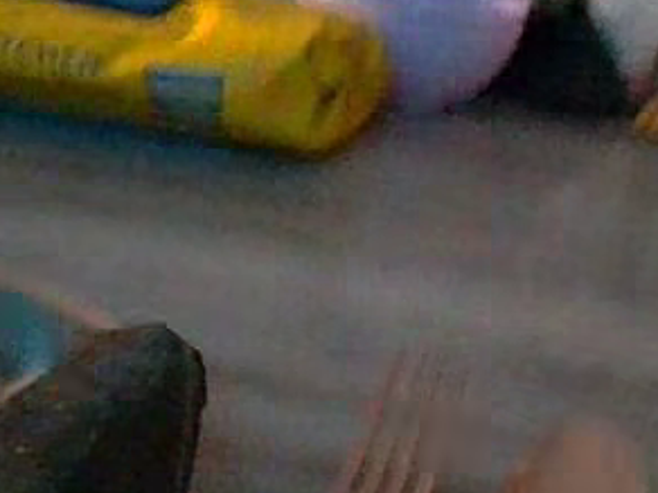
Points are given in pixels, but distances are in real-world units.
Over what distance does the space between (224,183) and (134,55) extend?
0.221ft

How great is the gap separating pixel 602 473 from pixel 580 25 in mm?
397

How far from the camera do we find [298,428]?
0.235 m

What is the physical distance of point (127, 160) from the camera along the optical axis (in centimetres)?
41.0

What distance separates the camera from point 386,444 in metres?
0.229

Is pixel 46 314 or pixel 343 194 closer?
pixel 46 314

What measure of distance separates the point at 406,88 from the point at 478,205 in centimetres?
13.1

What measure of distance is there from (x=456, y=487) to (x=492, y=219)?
0.625 ft

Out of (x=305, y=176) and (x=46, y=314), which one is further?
(x=305, y=176)

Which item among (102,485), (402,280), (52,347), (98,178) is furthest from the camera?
(98,178)

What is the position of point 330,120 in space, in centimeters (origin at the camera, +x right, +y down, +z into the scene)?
(0.2, -5.5, 40.9)

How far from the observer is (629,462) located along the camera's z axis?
220mm

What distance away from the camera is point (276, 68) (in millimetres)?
392

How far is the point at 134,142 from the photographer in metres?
0.431

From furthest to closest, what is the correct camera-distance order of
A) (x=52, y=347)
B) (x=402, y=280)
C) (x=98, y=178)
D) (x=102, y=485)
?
1. (x=98, y=178)
2. (x=402, y=280)
3. (x=52, y=347)
4. (x=102, y=485)

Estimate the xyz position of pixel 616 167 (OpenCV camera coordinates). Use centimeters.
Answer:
(15.0, -4.1, 46.7)

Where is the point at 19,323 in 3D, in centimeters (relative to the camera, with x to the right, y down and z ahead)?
(-7.4, 1.9, 22.6)

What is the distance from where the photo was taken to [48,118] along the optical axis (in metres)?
0.452

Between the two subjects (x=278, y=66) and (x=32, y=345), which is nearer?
(x=32, y=345)

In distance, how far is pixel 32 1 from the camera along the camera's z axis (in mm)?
433

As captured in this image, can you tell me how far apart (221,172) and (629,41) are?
0.305 m

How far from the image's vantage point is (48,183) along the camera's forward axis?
379 millimetres

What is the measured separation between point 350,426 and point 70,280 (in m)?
0.117
